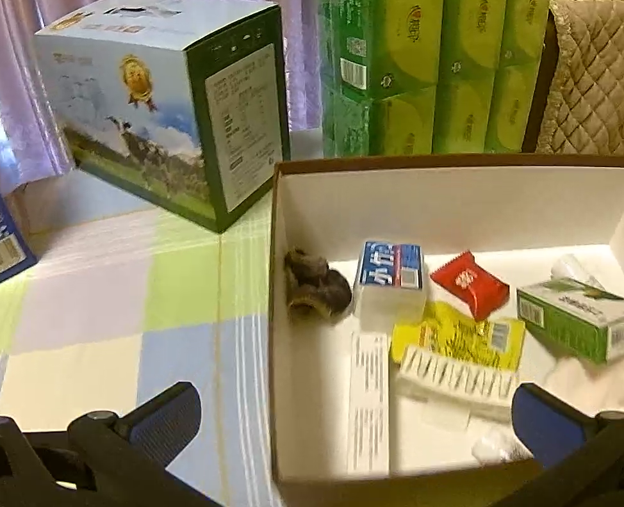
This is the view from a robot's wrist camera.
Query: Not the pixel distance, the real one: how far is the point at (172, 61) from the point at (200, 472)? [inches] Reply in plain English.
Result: In the real scene, the point at (172, 61) and the point at (200, 472) are separated by 12.5 inches, point to point.
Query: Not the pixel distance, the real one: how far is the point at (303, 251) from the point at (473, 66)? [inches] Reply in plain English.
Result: In the real scene, the point at (303, 251) and the point at (473, 66) are separated by 9.9 inches, point to point.
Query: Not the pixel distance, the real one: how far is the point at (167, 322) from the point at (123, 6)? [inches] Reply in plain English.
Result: In the real scene, the point at (167, 322) and the point at (123, 6) are separated by 13.8 inches, point to point.
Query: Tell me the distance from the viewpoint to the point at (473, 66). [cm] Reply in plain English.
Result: The estimated depth of the point at (473, 66) from the camera is 43.4 centimeters.
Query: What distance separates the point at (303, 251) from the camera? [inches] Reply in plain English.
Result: The distance between the lens and the point at (303, 251) is 16.4 inches.
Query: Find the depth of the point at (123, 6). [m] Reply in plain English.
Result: From the lens, the point at (123, 6) is about 0.455 meters away.
